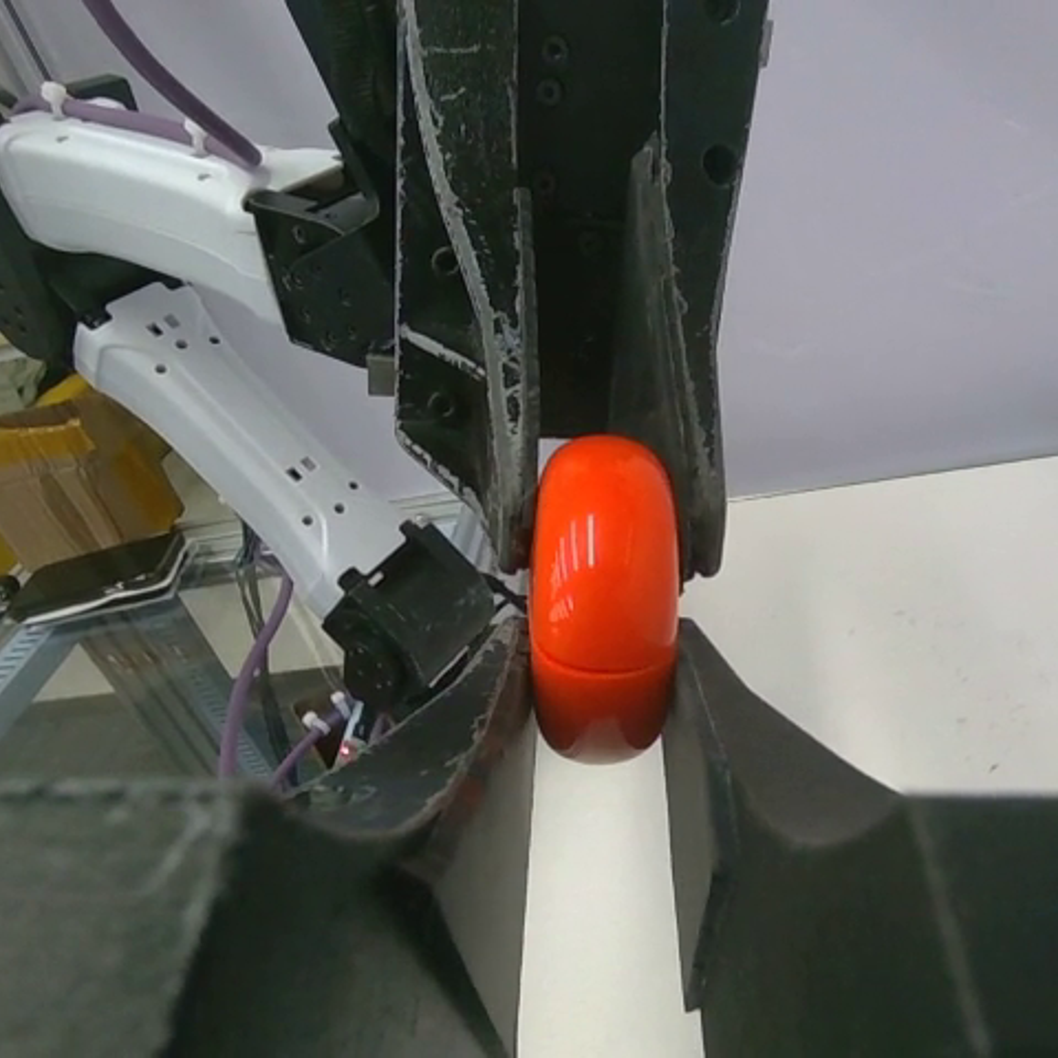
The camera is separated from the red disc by 11.2 cm.
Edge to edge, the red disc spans 2.0 cm.
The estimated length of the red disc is 4.7 cm.
